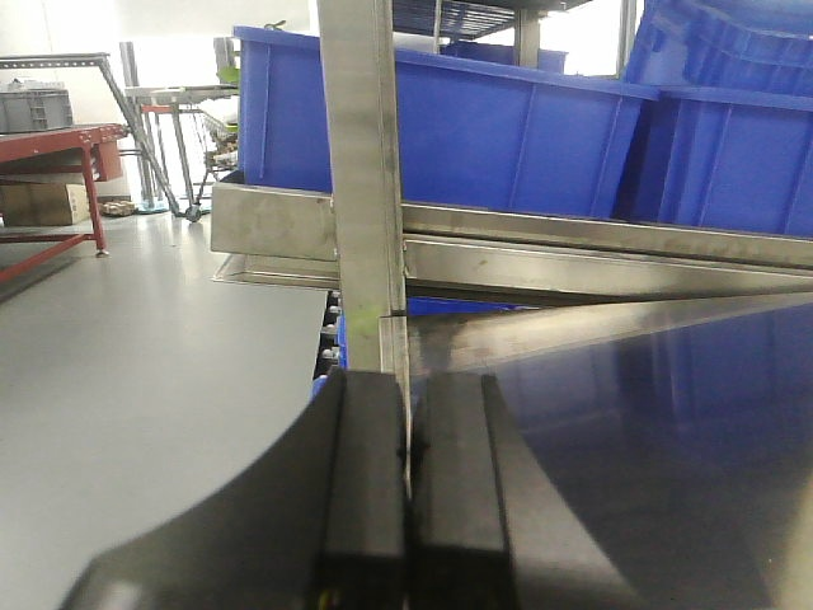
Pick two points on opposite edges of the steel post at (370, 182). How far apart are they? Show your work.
Actual span ≈ 6.0 cm
Endpoints: (333, 185), (399, 181)
Apparent span = √((399 - 333)² + (185 - 181)²) = 66 px
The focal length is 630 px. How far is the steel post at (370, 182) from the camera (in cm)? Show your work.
Depth = focal length · actual span / apparent span = 630 · 6.0 / 66 = 57.3 cm
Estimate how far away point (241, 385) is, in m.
1.873
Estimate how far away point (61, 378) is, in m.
1.973
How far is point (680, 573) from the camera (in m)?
0.277
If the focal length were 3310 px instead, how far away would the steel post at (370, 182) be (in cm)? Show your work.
Depth = focal length · actual span / apparent span = 3310 · 6.0 / 66 = 300.9 cm
